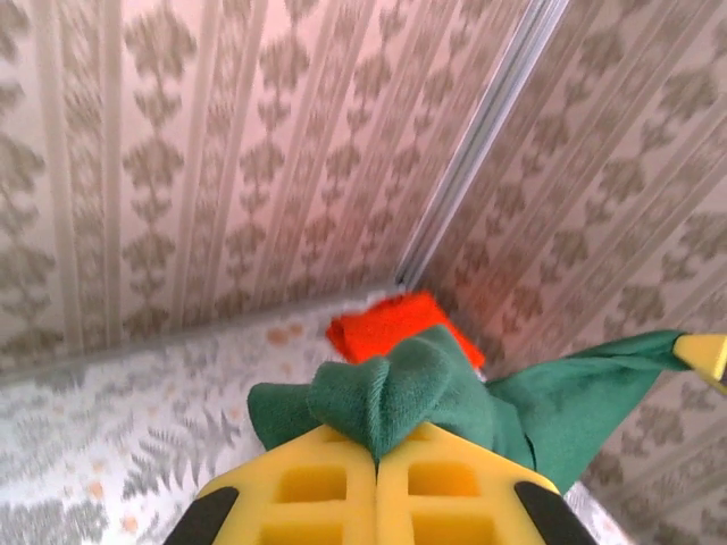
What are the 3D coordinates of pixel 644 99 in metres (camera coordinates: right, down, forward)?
(0.396, -0.249, 0.625)

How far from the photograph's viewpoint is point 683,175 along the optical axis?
60.3cm

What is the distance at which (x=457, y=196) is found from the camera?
2.956ft

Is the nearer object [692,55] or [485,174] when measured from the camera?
[692,55]

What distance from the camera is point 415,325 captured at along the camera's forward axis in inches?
34.93

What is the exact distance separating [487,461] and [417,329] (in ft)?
2.70

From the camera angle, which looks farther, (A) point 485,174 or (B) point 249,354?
(A) point 485,174

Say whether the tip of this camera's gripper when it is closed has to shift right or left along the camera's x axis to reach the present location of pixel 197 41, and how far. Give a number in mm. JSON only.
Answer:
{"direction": "left", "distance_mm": 179}

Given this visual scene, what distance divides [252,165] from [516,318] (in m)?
0.56

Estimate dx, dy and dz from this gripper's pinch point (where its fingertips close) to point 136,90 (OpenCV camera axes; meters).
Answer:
(-0.240, -0.224, 0.360)

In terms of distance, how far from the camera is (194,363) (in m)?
0.68

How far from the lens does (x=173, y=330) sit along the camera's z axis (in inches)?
28.49

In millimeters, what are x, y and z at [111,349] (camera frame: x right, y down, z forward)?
(-385, 114, 661)

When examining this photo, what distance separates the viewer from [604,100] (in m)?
0.67

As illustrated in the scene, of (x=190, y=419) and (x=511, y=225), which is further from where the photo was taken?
(x=511, y=225)

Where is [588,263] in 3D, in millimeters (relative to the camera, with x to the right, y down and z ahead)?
(364, -15, 724)

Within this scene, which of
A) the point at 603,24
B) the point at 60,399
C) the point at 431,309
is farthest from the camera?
the point at 431,309

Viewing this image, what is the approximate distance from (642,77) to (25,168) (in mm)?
779

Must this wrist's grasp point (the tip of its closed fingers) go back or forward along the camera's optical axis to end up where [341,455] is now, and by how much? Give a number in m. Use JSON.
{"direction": "back", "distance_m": 0.022}

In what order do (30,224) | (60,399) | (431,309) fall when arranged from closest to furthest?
(30,224) → (60,399) → (431,309)

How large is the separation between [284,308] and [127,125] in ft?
1.44

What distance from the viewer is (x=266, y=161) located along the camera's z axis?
0.61 meters

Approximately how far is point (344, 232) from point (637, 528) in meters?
0.71

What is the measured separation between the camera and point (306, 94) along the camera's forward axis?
1.884 ft

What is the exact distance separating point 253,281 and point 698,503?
2.534 ft

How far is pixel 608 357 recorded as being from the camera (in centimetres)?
34.0

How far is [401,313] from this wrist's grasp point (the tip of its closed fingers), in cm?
80.4
